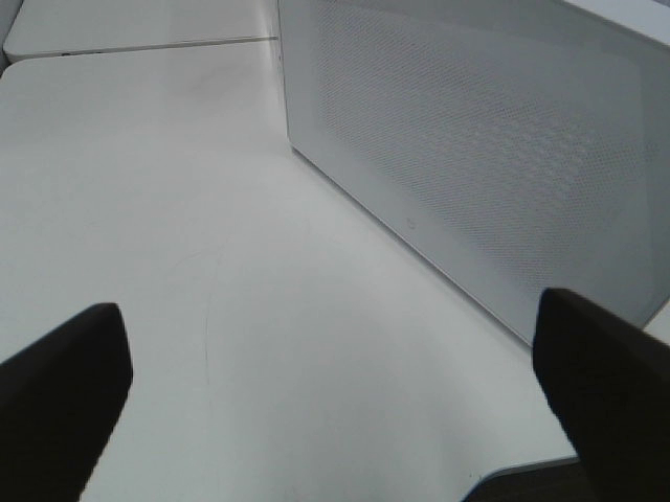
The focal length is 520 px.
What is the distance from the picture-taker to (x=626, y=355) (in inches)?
3.54

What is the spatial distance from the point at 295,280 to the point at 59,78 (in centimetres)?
42.4

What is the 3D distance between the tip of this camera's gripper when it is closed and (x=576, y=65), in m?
0.208

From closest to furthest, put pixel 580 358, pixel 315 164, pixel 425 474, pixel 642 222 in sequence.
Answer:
pixel 580 358, pixel 642 222, pixel 425 474, pixel 315 164

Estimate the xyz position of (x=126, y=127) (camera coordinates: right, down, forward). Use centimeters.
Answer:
(-22.8, -11.1, 57.2)

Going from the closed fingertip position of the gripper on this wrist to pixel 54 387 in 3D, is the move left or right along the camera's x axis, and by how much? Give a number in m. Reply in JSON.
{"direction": "left", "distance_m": 0.049}

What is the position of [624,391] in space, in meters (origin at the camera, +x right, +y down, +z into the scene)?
(0.051, 0.029, 0.091)

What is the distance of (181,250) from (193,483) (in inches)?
7.71

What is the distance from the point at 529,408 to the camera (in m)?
0.365

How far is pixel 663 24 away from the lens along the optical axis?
0.228 m

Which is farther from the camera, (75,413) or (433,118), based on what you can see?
(433,118)

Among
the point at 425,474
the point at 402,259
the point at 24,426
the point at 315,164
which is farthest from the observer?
the point at 315,164

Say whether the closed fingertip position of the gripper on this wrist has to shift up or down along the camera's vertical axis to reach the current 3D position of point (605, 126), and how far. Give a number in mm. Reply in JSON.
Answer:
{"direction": "up", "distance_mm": 82}

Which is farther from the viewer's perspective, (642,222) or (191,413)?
(191,413)

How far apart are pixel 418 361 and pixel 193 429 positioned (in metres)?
0.167

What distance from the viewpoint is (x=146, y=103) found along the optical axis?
600 millimetres

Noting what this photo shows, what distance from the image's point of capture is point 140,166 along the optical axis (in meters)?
0.530

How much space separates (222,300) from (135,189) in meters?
0.165

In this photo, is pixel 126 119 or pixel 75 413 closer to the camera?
pixel 75 413

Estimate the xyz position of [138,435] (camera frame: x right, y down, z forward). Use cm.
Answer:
(-13.2, 14.1, 35.5)

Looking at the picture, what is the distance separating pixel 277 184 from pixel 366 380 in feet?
0.717

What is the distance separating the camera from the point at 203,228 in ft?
1.559

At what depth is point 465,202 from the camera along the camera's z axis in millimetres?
365

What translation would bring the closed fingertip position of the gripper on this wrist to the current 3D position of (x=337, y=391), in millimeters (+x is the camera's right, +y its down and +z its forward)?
(3, 86, 252)

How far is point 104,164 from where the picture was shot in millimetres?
532

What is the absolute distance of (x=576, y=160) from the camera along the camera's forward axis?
0.278 m

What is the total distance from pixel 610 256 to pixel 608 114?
3.29 inches
